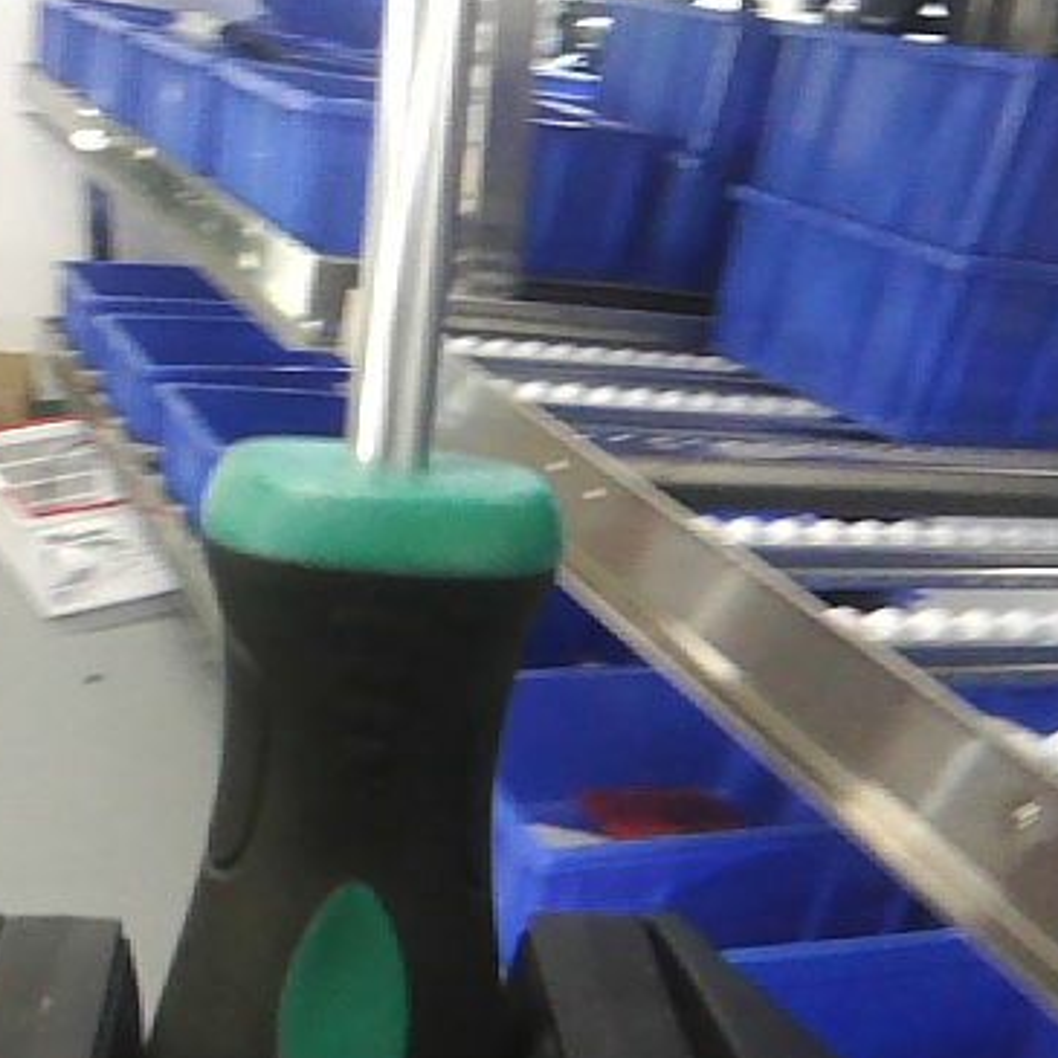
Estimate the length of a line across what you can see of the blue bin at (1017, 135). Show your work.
Real size ≈ 15.3 cm
Endpoints: (1000, 256), (1029, 56)
Size in pixels = sqrt((1029 - 1000)^2 + (256 - 56)^2) = 202 px
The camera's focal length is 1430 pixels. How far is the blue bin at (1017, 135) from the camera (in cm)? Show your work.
Depth = focal length * real size / size in pixels = 1430 * 15.3 / 202 = 108.3 cm
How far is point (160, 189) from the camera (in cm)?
194.7
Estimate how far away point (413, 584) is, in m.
0.104
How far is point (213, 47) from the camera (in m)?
1.834
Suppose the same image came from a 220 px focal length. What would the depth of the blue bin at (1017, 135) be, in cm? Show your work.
Depth = focal length * real size / size in pixels = 220 * 15.3 / 202 = 16.7 cm
